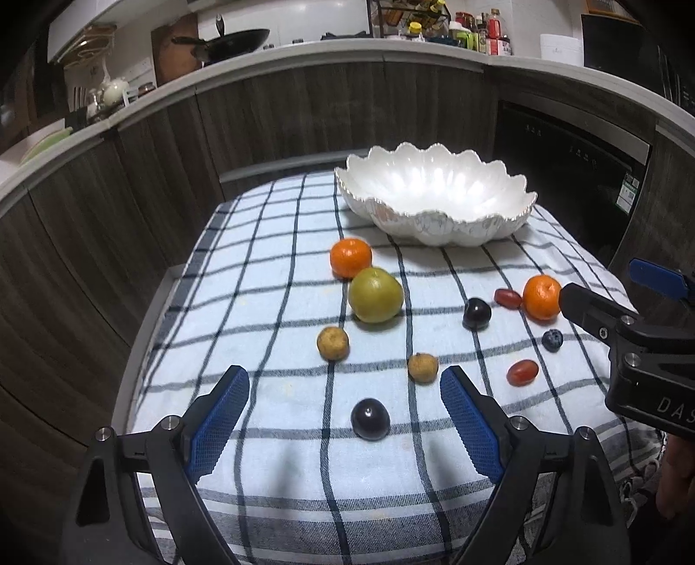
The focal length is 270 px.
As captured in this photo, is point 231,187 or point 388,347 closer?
point 388,347

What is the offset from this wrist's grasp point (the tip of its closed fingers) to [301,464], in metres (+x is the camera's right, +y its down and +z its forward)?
(-0.029, 0.079, 0.024)

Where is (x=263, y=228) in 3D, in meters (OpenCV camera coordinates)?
(-0.120, -0.099, 0.370)

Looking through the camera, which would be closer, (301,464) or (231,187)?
(301,464)

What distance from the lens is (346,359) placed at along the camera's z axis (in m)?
0.214

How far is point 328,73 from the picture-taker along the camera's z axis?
22.97 inches

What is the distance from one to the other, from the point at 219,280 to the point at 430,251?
0.256 meters

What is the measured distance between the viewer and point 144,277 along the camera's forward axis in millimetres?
821

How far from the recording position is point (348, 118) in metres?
0.699

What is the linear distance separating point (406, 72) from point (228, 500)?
984 millimetres

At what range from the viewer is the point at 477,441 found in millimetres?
72

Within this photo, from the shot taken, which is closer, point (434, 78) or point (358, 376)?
point (358, 376)

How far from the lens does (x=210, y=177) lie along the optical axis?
30.28 inches

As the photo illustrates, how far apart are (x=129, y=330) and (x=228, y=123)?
76.8cm

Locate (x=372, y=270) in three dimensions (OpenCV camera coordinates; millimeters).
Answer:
(24, -22, 224)

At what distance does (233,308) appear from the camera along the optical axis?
0.866 ft

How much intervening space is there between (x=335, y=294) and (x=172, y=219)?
92.3cm

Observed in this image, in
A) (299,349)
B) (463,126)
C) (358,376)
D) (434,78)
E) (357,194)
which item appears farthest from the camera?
(463,126)

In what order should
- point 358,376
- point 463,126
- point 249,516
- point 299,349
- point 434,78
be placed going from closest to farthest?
point 249,516, point 358,376, point 299,349, point 434,78, point 463,126

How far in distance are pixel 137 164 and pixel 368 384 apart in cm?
103.7

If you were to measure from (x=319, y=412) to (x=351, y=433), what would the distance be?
0.029m

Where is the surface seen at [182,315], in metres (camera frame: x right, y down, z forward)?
(-0.183, 0.021, 0.261)

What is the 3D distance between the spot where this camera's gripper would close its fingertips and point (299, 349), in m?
0.102

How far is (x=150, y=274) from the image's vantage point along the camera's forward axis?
34.00 inches

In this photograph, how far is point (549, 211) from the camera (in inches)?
22.89

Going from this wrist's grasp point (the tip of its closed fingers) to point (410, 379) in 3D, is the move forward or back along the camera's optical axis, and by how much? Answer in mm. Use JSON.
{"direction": "forward", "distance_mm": 65}

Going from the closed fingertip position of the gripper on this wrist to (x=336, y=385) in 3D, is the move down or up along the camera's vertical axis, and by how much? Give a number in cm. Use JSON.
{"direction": "down", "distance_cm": 3.3}
